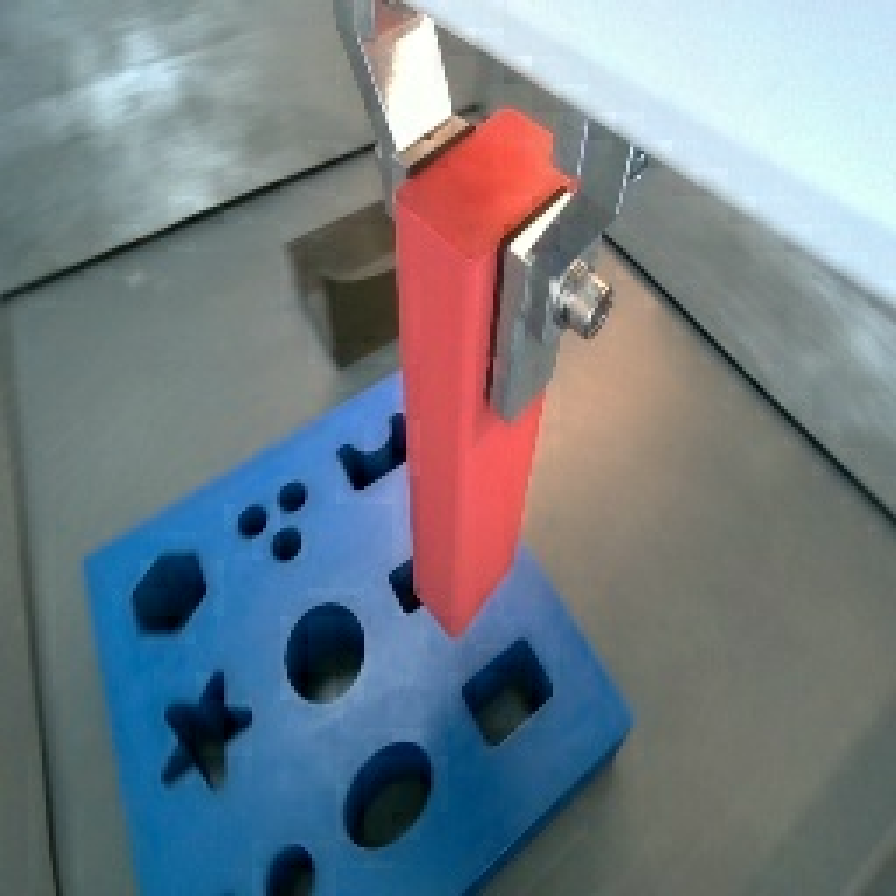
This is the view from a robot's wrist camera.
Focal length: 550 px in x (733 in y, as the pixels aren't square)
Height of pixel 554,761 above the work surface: 4.9 centimetres
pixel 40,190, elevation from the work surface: 5.9 centimetres
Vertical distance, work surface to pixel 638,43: 30.0 centimetres
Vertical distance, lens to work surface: 33.2 centimetres
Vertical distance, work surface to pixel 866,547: 0.0 centimetres
